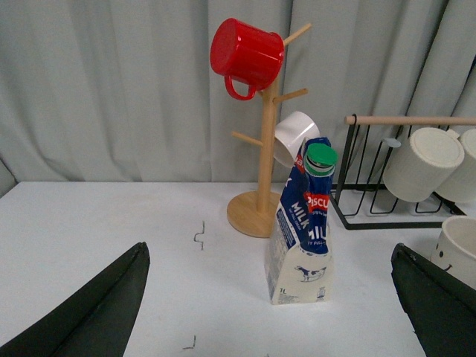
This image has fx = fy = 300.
Would lifting the rack at (x=358, y=201) straight up in the picture leave it on the left side of the image?
[A] yes
[B] no
Answer: [B] no
Assuming the red mug at (x=247, y=53) and the wooden mug tree at (x=251, y=210) were identical in real size, which would cover fewer pixels, the wooden mug tree at (x=251, y=210) or the red mug at (x=247, y=53)?
[A] the wooden mug tree
[B] the red mug
Answer: [A] the wooden mug tree
In a camera frame with z pointing forward, is the z-offset from the wooden mug tree at (x=251, y=210) to the red mug at (x=247, y=53) positive or negative?
[A] positive
[B] negative
Answer: [B] negative
